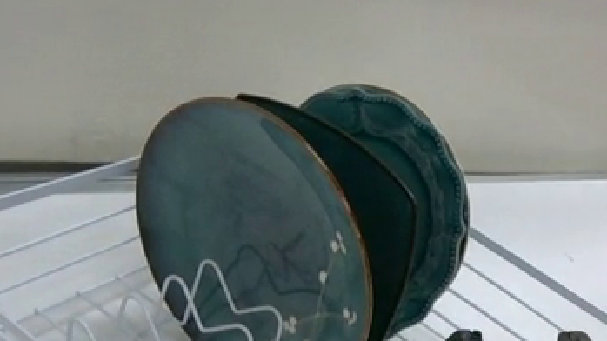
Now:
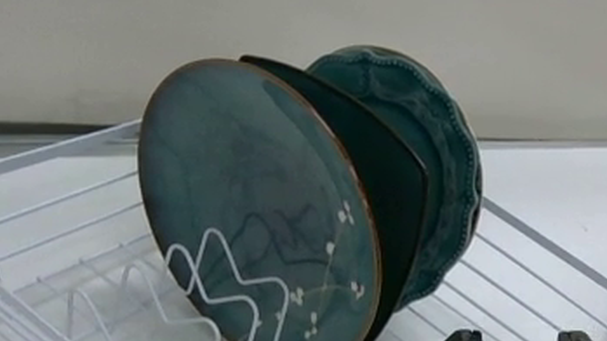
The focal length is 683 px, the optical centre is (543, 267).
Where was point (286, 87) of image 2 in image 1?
[281, 124]
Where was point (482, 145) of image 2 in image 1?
[470, 178]
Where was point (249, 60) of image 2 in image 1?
[245, 98]
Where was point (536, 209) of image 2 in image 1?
[523, 240]
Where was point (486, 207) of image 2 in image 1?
[473, 238]
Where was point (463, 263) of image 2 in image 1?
[451, 292]
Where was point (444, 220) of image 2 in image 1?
[432, 249]
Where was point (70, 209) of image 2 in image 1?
[67, 244]
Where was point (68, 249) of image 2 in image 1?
[65, 282]
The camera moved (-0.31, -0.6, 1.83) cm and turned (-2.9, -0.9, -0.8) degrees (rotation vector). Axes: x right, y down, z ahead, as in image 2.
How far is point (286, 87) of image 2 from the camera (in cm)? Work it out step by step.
Match in image 1: (281, 124)
Lens distortion: small
With the camera's turn undone = (281, 124) rotated by (2.9, 0.9, 0.8) degrees = (292, 85)
Disparity in x = 292 - 286 = 6 px, too small to triangulate
Estimated depth ≈ 37.9 cm
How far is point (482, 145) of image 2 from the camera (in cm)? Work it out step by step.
Match in image 1: (470, 178)
Lens distortion: small
With the camera's turn undone = (470, 178) rotated by (2.9, 0.9, 0.8) degrees = (482, 142)
Disparity in y = 142 - 145 = -3 px, too small to triangulate
Estimated depth ≈ 84.7 cm
